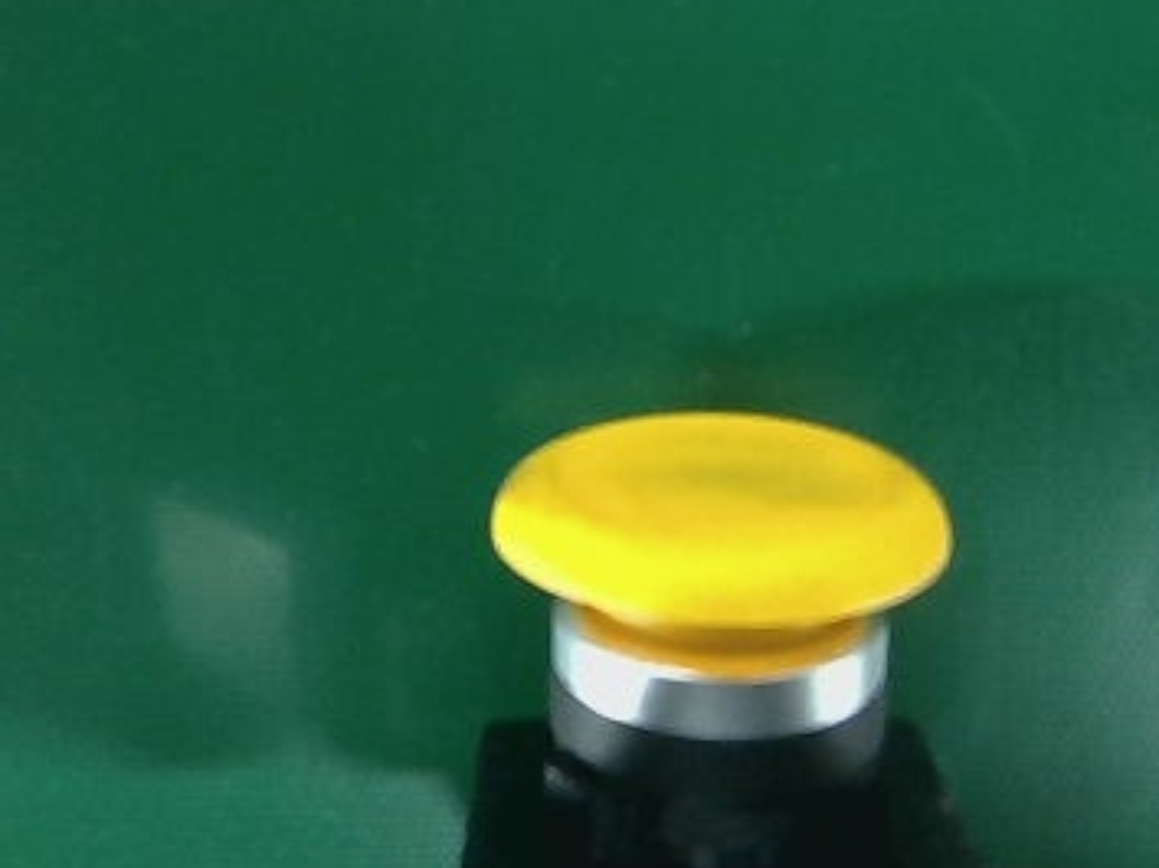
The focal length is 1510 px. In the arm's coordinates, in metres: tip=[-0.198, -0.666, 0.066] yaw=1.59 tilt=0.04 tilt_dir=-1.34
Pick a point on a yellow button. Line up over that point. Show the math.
Yellow button: at (712, 522)
Where the gripper would land: (695, 818)
Error right in the image ≈ 0.001 m
Error up in the image ≈ 0.039 m
Image right, in the arm's axes = (cos(yaw), sin(yaw)) = (cos(1.59), sin(1.59)) = (-0.019, 1.000)
Image up, in the arm's axes = (-sin(yaw), cos(yaw)) = (-1.000, -0.019)
Move = error right × image right + error up × image up = 0.001 × (-0.019, 1.000) + 0.039 × (-1.000, -0.019) = (-0.039, 0.000) m
Goal = tip + move = (-0.198, -0.666) + (-0.039, 0.000) = (-0.237, -0.666) m
Distance to move = √((-0.039)² + 0.000²) = 0.039 m
Lined up before the move (within 0.02 m)? 0.039 ≥ 0.02, so no
